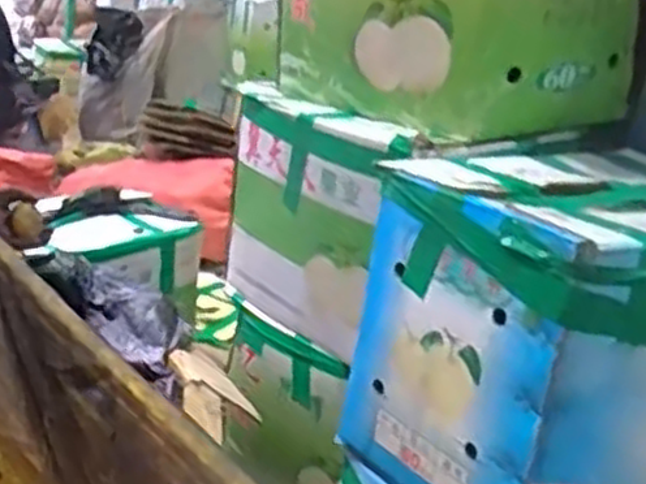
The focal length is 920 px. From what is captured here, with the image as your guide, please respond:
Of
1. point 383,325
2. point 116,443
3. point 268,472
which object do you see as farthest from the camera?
point 268,472

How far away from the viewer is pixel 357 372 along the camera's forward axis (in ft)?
3.82

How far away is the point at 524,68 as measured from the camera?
128.3 centimetres

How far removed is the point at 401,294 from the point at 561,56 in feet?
1.44

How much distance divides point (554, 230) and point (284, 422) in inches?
28.59

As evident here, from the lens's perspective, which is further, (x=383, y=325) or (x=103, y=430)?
(x=383, y=325)

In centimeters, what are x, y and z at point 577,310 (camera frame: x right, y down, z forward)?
(22.1, 6.2, 91.5)

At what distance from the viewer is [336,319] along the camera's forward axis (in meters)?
1.41

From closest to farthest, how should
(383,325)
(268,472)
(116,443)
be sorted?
(116,443) → (383,325) → (268,472)

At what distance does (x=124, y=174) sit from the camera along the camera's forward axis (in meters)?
2.57

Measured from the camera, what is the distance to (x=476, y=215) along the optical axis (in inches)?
38.78

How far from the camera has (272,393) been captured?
1.54 meters

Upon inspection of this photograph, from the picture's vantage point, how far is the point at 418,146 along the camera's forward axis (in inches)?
49.59

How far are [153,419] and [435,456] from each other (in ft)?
1.58

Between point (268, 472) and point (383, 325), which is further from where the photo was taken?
point (268, 472)

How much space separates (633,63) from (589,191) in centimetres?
38.8

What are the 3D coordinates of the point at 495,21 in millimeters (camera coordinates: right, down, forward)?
(208, -280, 1239)

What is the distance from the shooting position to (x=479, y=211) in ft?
3.23

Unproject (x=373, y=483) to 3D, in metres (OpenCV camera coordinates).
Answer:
(0.053, 0.291, 1.157)

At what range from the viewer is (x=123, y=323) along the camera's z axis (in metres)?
1.43

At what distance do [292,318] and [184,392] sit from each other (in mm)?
316

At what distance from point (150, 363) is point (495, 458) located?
1.720ft

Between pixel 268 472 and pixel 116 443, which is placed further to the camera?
pixel 268 472
